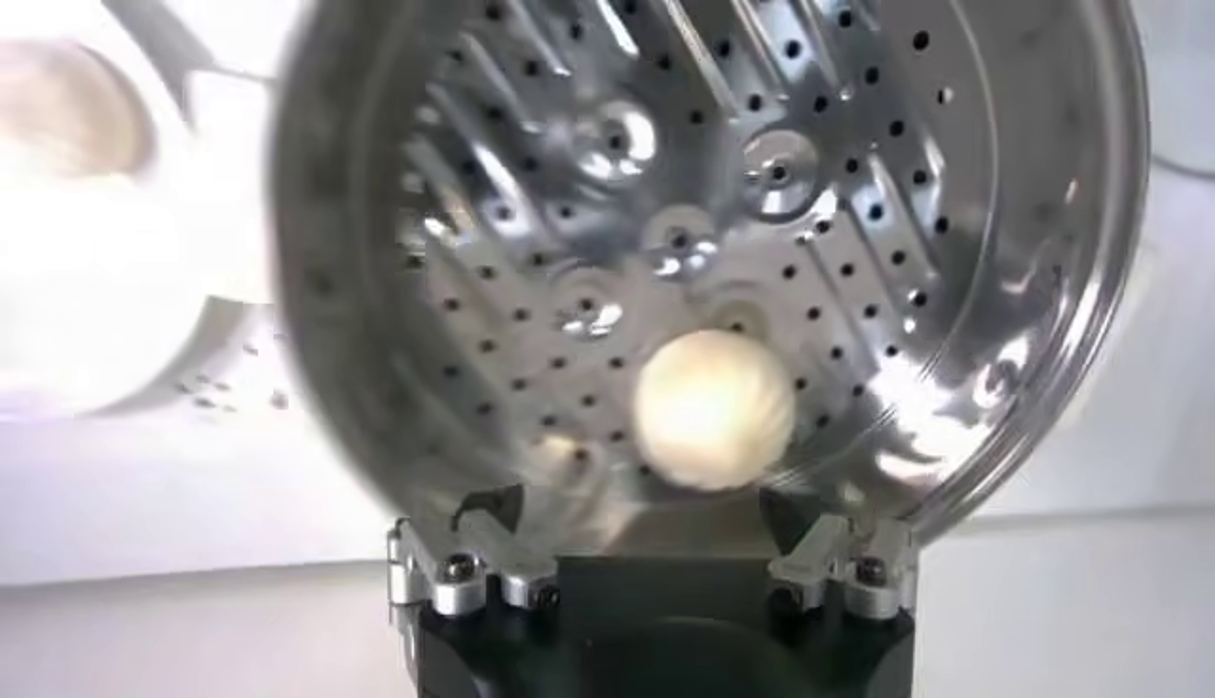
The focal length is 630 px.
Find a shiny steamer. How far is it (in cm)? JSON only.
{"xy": [990, 228], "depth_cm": 27.7}
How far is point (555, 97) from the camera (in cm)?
25.5
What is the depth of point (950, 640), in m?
0.443
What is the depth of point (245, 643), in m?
0.481
